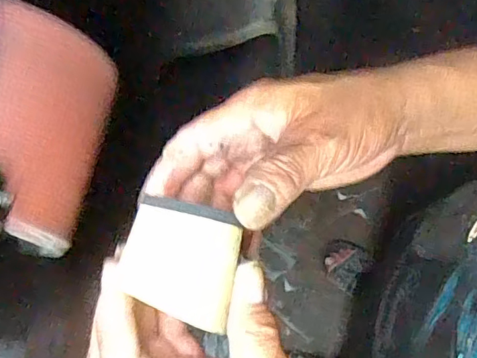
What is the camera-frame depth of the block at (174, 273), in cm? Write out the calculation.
Edge pixels: (198, 204), (174, 318)
Real span across the line of sight ≈ 5.4 cm
Span in the image = √((198 - 174)² + (318 - 204)²) = 116 px
Focal length ≈ 500 px
Depth = focal length · real span / span in the image = 500 · 5.4 / 116 = 23.3 cm
